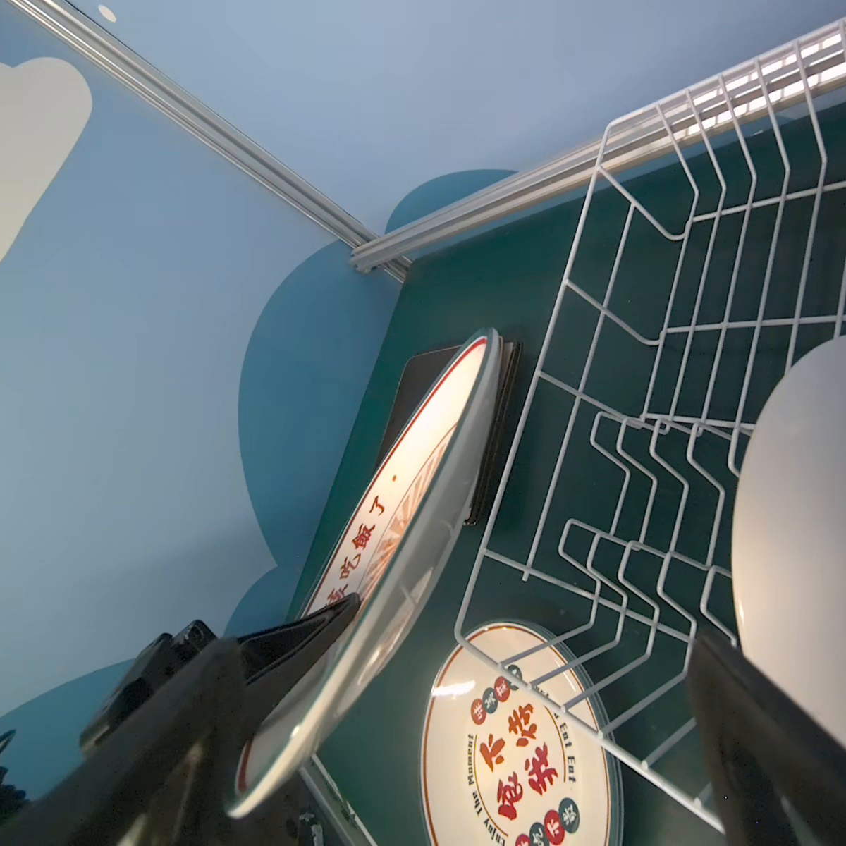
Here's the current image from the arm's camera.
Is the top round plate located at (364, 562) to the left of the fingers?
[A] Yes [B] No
A
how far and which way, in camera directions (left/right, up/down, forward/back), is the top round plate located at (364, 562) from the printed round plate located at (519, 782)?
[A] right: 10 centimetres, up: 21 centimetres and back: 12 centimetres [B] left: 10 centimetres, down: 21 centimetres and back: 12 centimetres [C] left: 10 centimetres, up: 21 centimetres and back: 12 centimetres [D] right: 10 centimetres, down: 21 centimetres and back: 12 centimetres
C
